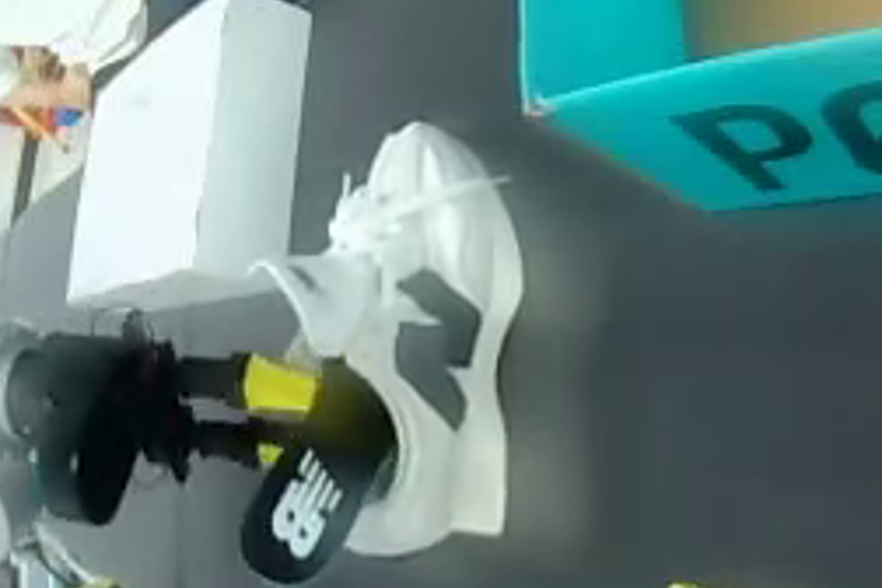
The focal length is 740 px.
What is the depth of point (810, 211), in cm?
33.6
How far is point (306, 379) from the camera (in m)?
0.422
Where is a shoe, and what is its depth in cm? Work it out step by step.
Pixel: (411, 295)
Edge pixels: (365, 180), (477, 533)
Size in pixels = √((477 - 365)² + (533 - 180)²) = 370 px
Actual size ≈ 24.2 cm
Distance = focal length · actual size / size in pixels = 740 · 24.2 / 370 = 48.4 cm
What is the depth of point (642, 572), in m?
0.388
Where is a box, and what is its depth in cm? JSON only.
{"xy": [194, 138], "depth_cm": 64.9}
